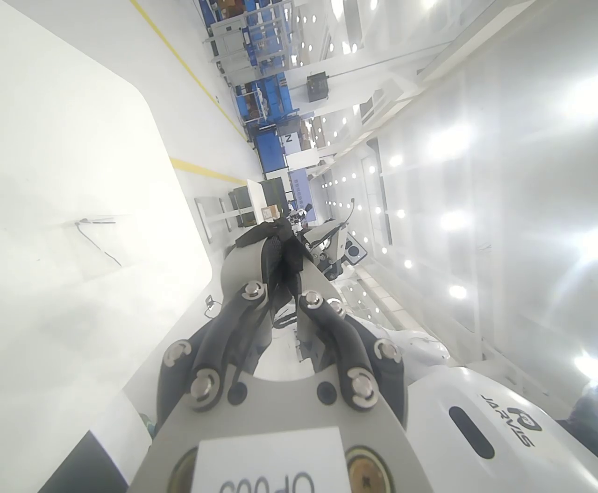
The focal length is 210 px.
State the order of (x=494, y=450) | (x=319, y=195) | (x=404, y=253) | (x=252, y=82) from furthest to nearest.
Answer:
(x=319, y=195), (x=404, y=253), (x=252, y=82), (x=494, y=450)

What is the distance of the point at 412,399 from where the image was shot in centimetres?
40.1

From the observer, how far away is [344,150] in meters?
6.486

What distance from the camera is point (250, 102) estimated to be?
504.7 cm

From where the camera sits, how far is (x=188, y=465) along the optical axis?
1.99 inches

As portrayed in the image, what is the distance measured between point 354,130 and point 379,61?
173.6 cm

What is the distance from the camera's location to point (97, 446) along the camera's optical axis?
543 mm

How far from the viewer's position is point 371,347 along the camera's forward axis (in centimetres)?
7.7

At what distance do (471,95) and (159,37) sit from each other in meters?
4.518

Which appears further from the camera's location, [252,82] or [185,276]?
[252,82]

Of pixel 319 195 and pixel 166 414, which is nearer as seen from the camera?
pixel 166 414

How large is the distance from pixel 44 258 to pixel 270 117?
19.383 feet

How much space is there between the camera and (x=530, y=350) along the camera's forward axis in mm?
3334

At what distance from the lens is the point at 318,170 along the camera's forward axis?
6.419m

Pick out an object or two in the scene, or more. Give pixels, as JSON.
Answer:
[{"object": "thin dark strand", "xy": [91, 241]}]

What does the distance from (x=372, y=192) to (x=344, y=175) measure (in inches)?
40.84

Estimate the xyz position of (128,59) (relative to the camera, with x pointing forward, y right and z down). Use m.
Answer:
(1.610, -1.228, -1.430)

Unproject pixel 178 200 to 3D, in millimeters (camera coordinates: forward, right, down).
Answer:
(640, -336, -138)
